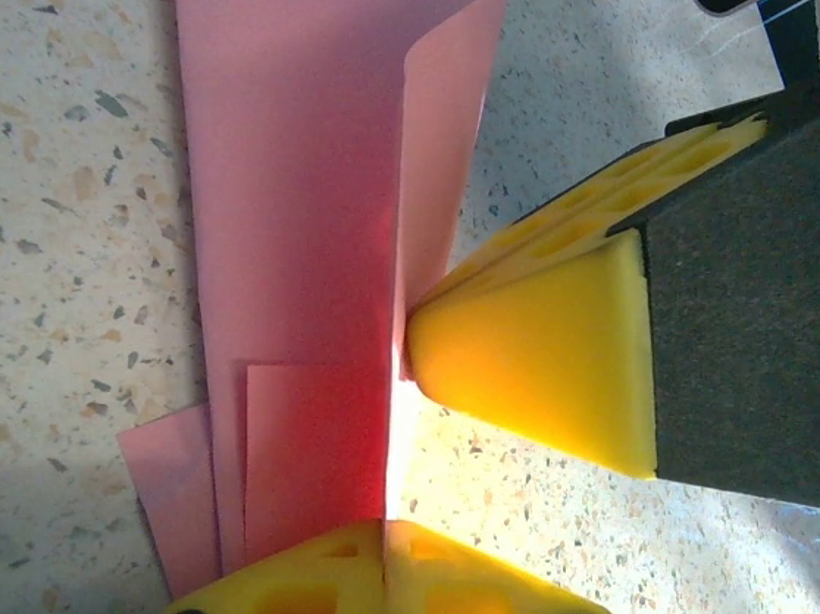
Operator: How far are the pincers' tips from the pink sheet at [334, 103] (mm)?
Robot: 85mm
